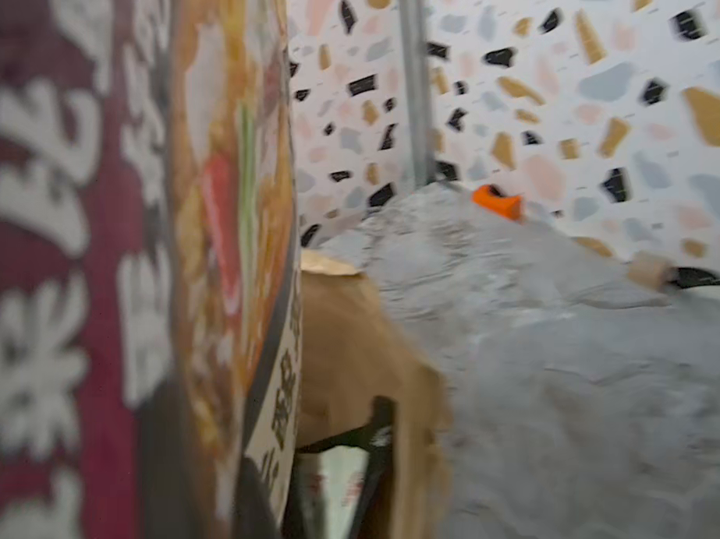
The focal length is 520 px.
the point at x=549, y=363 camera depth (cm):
62.8
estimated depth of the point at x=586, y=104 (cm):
68.3
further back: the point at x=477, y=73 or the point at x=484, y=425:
point at x=477, y=73
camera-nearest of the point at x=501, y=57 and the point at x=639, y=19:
point at x=639, y=19
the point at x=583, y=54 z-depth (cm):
65.5
